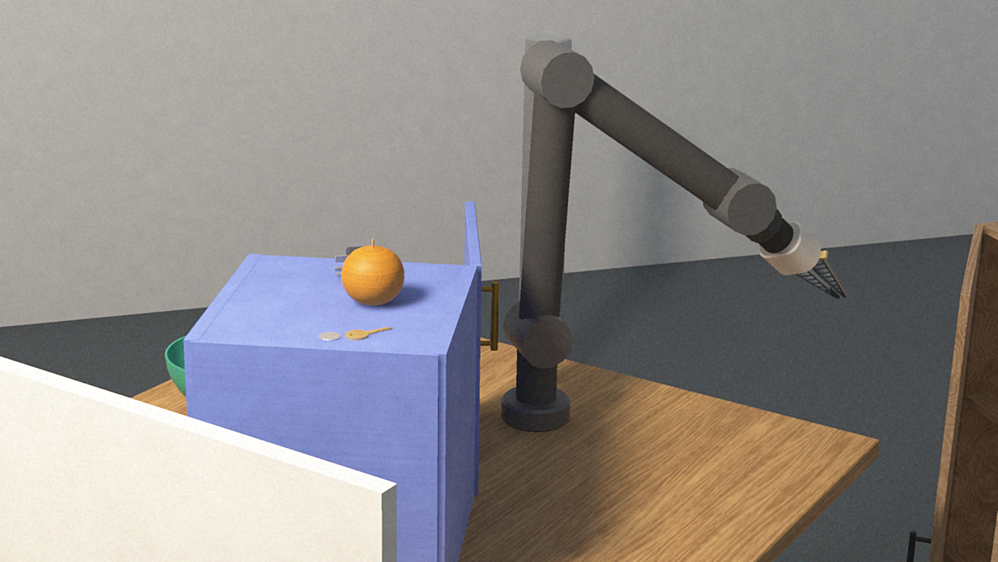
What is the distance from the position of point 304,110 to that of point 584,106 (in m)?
2.82

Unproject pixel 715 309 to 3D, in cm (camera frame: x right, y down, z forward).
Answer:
(67.8, 8.8, 517.1)

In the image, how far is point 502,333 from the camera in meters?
4.94

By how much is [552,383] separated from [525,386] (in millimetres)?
41

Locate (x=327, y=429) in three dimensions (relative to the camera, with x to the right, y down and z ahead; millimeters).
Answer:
(-193, 168, 1861)

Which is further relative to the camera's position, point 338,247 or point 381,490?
point 338,247

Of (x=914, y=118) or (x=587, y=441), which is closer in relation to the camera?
(x=587, y=441)

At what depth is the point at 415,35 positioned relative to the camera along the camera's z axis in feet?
16.52

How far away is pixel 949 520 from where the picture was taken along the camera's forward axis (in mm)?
3022

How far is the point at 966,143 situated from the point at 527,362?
12.509 ft

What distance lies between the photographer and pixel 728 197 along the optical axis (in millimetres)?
2342

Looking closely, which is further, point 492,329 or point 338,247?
point 338,247

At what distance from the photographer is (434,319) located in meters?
1.92

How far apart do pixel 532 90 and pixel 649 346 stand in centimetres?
263.1

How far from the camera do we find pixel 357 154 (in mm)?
5100

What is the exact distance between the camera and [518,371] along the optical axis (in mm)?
2420

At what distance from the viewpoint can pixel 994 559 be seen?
241.9 centimetres

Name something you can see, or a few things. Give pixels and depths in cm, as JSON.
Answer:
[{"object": "key", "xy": [363, 333], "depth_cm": 186.6}]
